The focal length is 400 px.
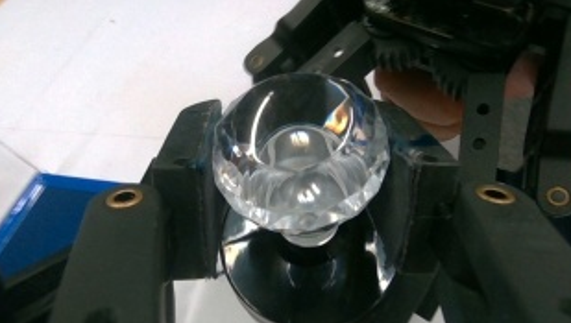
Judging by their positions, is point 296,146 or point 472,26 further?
point 472,26

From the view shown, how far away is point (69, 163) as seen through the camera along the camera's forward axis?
10.83 inches

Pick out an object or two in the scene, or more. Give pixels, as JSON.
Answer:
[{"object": "clear faceted knob", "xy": [300, 155]}]

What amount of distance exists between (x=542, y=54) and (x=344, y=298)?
9.5 cm

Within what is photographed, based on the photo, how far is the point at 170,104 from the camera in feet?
1.000

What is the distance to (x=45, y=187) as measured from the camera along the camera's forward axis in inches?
9.54

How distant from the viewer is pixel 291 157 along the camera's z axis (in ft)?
0.254

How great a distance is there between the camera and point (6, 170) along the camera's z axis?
0.909 feet

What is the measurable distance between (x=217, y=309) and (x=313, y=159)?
0.148m

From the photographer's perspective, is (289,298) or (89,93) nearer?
(289,298)

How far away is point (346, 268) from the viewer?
9.6 centimetres

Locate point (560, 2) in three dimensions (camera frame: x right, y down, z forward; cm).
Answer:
(7.4, -4.3, 11.1)

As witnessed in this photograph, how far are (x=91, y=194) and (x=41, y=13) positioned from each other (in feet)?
0.985

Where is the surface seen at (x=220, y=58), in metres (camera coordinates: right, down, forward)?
(-0.055, -0.088, 0.337)

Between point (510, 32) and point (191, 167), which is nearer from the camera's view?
point (191, 167)

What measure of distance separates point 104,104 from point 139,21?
4.84 inches

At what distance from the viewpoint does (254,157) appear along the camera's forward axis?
77 mm

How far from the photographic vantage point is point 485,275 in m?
0.061
